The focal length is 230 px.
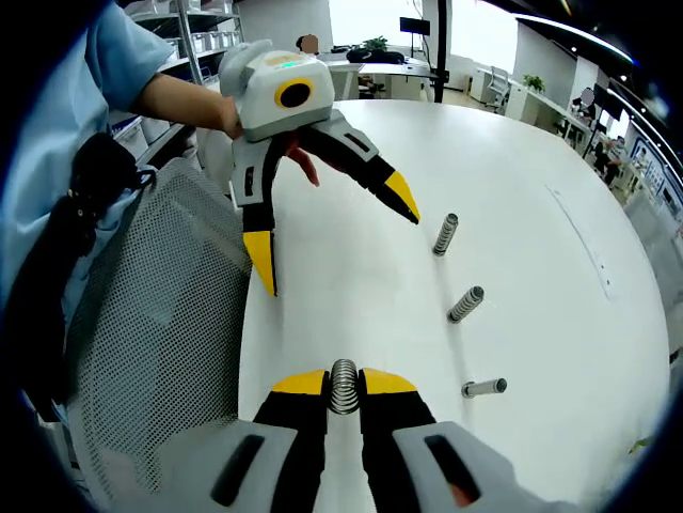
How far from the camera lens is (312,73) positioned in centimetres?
10.9

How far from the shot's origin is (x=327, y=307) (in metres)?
0.226

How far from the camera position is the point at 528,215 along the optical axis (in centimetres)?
28.1

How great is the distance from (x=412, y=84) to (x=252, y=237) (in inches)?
116.52

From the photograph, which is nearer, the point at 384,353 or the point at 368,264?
the point at 384,353

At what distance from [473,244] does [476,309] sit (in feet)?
0.298

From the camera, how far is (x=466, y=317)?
0.207 m

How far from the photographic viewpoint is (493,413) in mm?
149

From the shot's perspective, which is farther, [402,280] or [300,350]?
[402,280]

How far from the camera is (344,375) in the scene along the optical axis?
0.365 feet

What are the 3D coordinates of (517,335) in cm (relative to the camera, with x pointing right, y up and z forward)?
(19.0, -7.8, 18.8)

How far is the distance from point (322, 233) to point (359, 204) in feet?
0.228

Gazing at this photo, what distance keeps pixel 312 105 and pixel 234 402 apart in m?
0.300

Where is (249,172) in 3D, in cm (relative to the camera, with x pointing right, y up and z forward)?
(-7.6, 7.3, 15.7)

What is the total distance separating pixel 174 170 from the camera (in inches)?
7.31

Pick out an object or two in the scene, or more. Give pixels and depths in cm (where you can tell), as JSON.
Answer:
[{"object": "loose spring", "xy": [342, 376], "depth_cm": 11.0}, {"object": "mesh chair", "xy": [160, 321]}]

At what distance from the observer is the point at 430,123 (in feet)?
1.532

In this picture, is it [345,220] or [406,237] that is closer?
[406,237]
